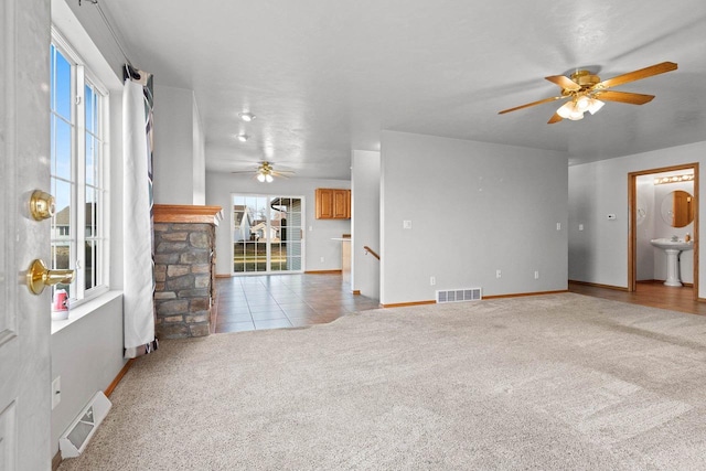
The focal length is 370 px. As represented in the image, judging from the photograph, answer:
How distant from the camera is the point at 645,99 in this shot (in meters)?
3.04

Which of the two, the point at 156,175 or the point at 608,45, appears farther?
the point at 156,175

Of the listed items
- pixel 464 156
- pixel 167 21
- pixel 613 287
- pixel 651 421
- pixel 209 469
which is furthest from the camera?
pixel 613 287

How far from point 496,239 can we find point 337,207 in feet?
14.9

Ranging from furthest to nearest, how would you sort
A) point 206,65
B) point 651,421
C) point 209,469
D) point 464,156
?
point 464,156
point 206,65
point 651,421
point 209,469

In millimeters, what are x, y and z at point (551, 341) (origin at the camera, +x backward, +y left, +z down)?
(-3453, -1849, 989)

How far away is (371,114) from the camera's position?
437 cm

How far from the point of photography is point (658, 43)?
2.70 metres

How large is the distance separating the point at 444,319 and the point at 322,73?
298cm

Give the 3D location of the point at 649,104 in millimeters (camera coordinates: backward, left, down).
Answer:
(-3975, -3184, -1411)

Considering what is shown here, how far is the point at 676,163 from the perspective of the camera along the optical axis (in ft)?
19.3

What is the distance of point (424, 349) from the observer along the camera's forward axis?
325 centimetres

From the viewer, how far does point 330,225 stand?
9594mm

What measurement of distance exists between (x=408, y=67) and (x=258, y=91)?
149 cm

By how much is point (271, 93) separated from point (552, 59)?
2.52 metres

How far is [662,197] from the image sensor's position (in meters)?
7.55

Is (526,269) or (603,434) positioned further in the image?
(526,269)

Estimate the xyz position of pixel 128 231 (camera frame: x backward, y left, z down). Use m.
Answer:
(-2.69, 1.63, -0.03)

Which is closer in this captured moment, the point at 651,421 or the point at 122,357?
the point at 651,421

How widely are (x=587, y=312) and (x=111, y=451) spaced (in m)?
5.05

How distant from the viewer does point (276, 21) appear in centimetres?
246

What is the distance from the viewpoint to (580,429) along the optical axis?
1.93 meters

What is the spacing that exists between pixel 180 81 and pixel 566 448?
3897 millimetres
